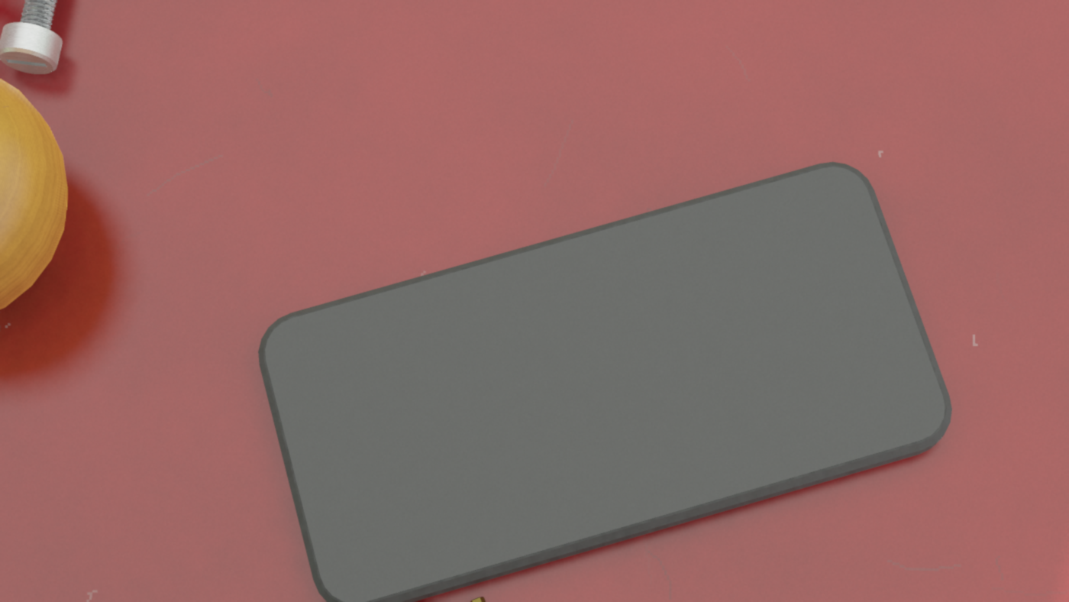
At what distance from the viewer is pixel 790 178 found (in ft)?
1.542

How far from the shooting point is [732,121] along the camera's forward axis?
0.484 metres

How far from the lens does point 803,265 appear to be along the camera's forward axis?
463 millimetres

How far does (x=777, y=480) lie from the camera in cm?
44.7

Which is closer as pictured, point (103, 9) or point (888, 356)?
point (888, 356)

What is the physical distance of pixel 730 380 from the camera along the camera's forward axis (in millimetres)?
455

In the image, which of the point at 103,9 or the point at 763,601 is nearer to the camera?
the point at 763,601

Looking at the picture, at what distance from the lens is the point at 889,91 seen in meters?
0.485

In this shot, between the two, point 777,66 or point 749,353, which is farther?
point 777,66

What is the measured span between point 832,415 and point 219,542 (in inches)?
5.93

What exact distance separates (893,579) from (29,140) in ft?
0.748

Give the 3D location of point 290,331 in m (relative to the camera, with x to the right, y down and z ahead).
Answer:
(-0.060, 0.007, 0.462)

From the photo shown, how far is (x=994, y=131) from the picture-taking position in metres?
0.481

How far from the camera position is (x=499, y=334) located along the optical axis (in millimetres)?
460

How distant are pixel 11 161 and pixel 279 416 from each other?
87 millimetres

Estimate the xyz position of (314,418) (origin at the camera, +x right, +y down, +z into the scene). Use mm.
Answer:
(-53, 28, 456)

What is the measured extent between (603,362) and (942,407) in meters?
0.082
